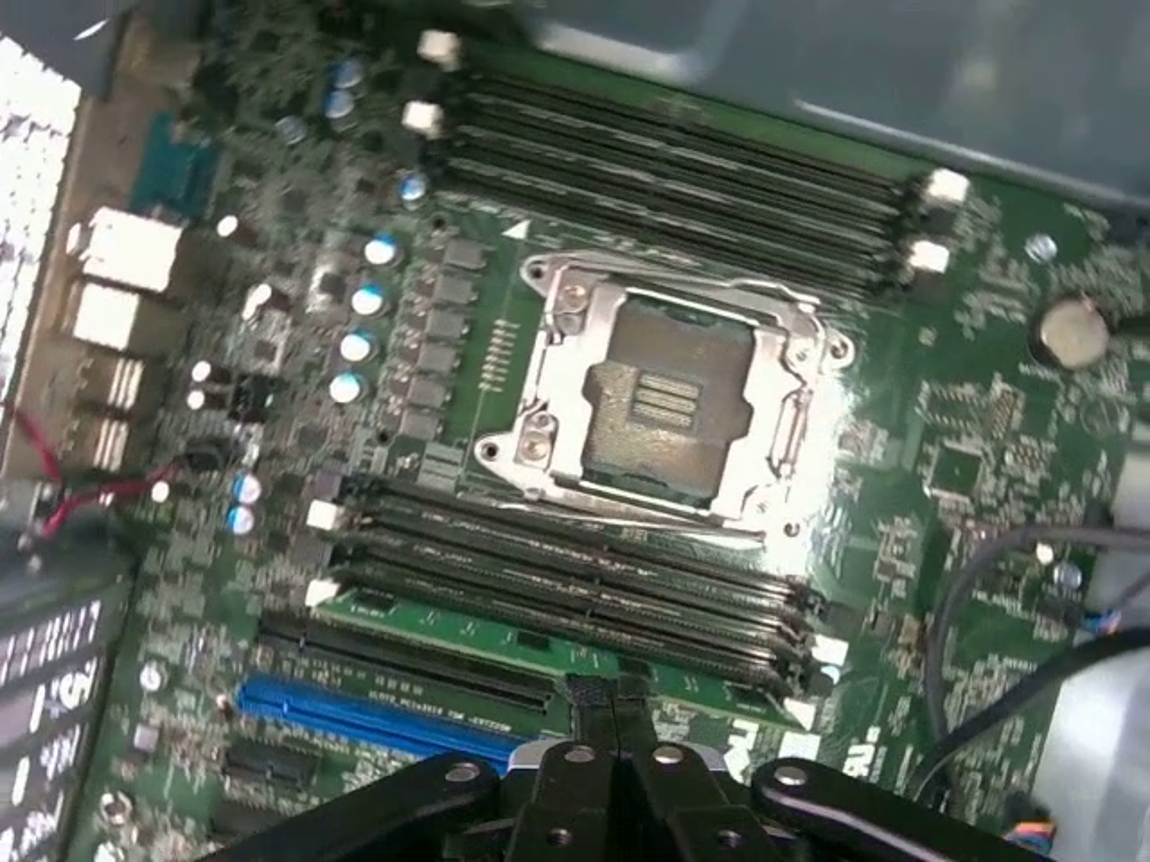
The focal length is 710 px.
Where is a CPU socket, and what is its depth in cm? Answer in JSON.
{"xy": [669, 387], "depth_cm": 21.2}
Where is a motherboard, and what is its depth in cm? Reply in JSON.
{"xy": [588, 369], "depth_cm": 21.0}
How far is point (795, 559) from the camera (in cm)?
21.7
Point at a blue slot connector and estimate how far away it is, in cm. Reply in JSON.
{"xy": [300, 704], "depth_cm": 20.6}
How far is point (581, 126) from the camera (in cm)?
20.9
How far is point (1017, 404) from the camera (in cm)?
21.6
